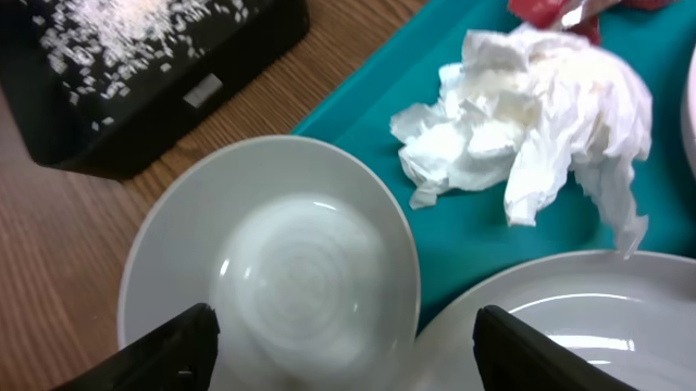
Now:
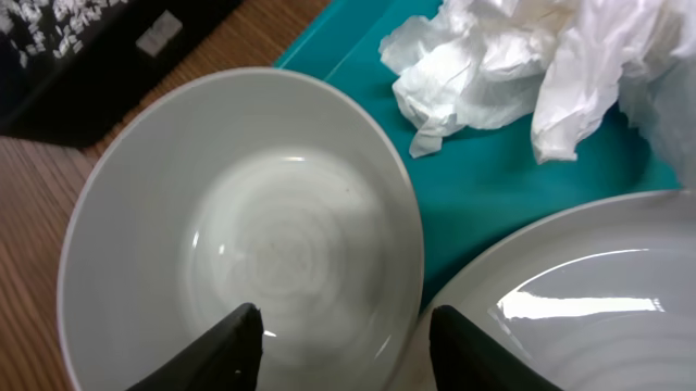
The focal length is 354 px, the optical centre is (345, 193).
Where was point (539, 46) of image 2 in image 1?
[512, 135]
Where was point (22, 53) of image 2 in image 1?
[73, 93]
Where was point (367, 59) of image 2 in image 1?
[376, 124]
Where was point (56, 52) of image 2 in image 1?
[103, 95]
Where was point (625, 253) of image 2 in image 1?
[578, 297]
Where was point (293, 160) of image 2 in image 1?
[310, 204]
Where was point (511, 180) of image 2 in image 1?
[491, 232]
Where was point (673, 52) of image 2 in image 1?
[604, 152]
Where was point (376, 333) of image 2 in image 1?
[377, 355]
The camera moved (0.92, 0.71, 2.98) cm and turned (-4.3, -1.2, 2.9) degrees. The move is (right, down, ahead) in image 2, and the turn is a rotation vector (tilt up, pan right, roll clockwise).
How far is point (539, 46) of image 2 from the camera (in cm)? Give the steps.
Same point in image 1: (512, 135)
Lens distortion: small
Without the rotation = (512, 135) rotated by (4.3, 1.2, -2.9) degrees = (520, 98)
Disparity in y = 98 - 46 = 52 px
Pixels from centre = 98 - 193 = -95 px
Depth = (focal length * move down - pixels from centre * move ahead) / disparity = (354 * 0.71 - (-95) * 2.98) / 52 = (251.34 - (-283.1)) / 52 = 534.44 / 52 = 10.3 cm
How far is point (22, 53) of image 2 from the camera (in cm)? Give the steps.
Same point in image 1: (73, 93)
Lens distortion: small
Without the rotation = (73, 93) rotated by (4.3, 1.2, -2.9) degrees = (73, 79)
Disparity in x = 73 - 22 = 51 px
Pixels from centre = 73 - 345 = -272 px
Depth = (focal length * move right - pixels from centre * move ahead) / disparity = (354 * 0.92 - (-272) * 2.98) / 51 = (325.68 - (-810.56)) / 51 = 1136.24 / 51 = 22.3 cm
